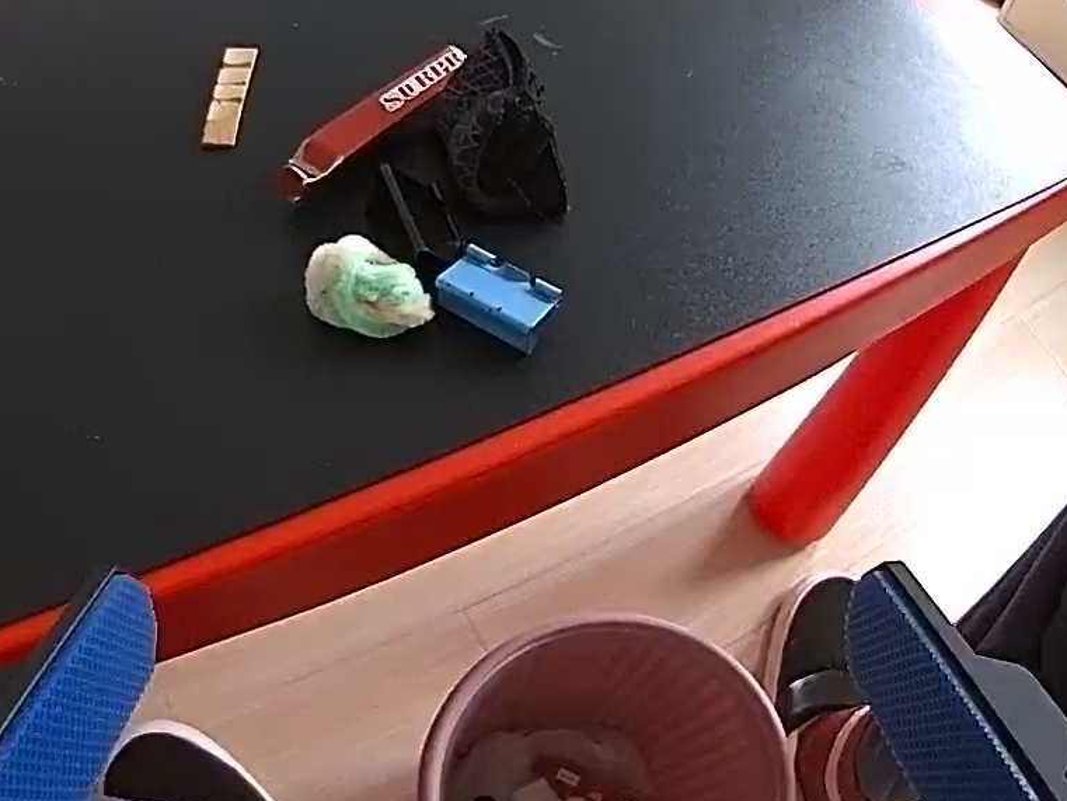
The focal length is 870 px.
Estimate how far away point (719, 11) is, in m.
0.39
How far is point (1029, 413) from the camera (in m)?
0.87
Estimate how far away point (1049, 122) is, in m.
0.38
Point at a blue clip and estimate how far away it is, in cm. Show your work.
Position in the image: (478, 288)
Endpoints: (446, 269), (545, 322)
Size in the image = √((545 - 446)² + (322 - 269)²) = 112 px
Physical size ≈ 3.3 cm
Distance from the camera = focal length · physical size / size in the image = 870 · 3.3 / 112 = 25.6 cm
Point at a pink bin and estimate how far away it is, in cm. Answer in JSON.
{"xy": [634, 675], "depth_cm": 52.0}
